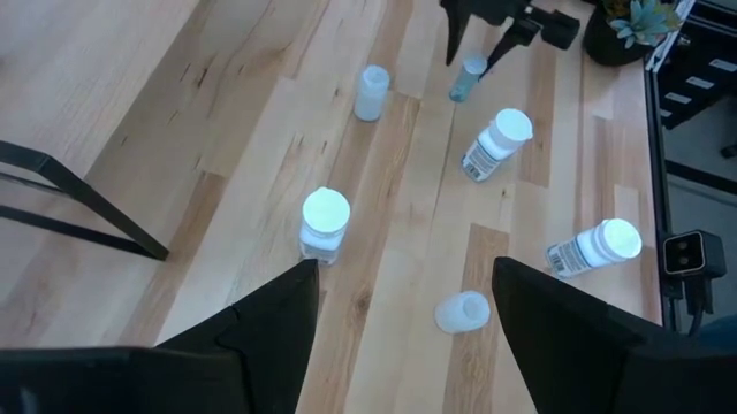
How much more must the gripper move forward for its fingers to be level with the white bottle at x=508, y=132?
27.6 cm
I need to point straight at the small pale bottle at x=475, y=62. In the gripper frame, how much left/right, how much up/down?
10.9 cm to the right and 7.1 cm up
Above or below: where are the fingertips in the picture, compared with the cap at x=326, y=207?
below
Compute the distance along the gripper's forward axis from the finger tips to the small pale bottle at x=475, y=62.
37.2 cm
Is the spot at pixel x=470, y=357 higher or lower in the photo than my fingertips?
lower
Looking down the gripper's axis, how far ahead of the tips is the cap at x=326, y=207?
19.1 cm
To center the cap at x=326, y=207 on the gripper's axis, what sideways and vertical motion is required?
4.8 cm to the left and 4.6 cm down
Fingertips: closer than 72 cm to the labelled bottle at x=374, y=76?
yes
